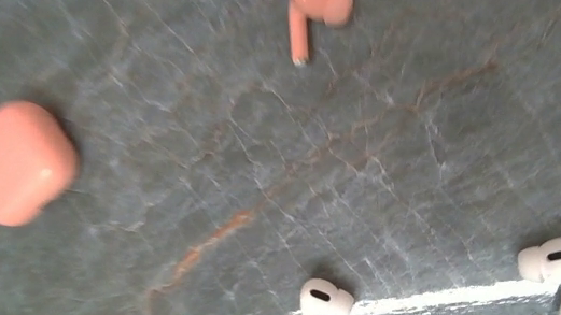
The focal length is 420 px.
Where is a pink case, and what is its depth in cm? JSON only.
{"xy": [20, 161], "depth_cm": 18.5}
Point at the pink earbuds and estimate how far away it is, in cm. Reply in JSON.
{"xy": [314, 0], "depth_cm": 14.2}
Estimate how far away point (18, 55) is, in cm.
19.8
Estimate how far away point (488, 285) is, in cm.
15.7
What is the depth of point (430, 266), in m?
0.162
